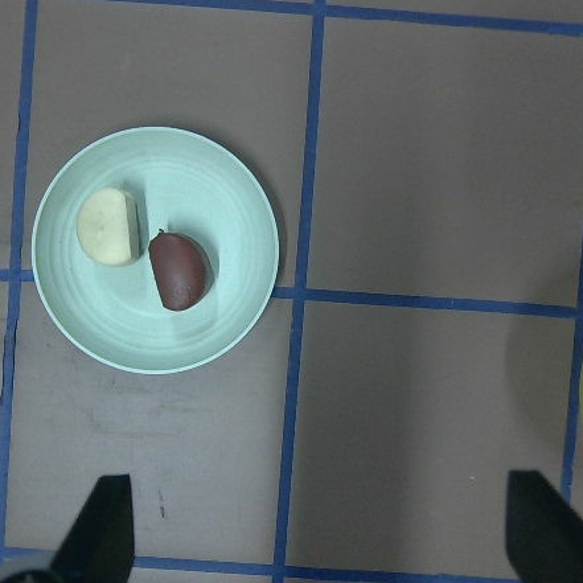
Query: If someone crossed the brown bun at 181,271 over to the gripper's opposite side, would it move right or left as seen by the camera?
A: left
B: right
Result: B: right
Query: Sweeping sideways from the photo's centre, which direction gets you to the edge without ever passing the cream bun at 110,225, right or left?
A: right
B: left
Result: A: right
